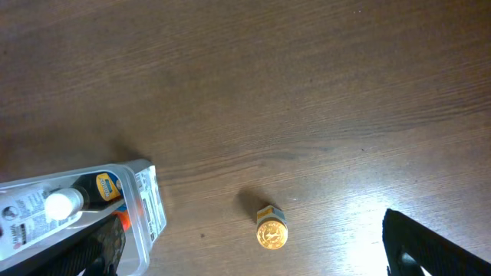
Relative to the gripper, the white cap near 64,203 is on the left.
Straight-line range from the fingertips to the container near 133,172: 0.229 m.
Along the gripper's pointing direction, the white cap near 64,203 lies ahead of the fingertips by 0.132 m.
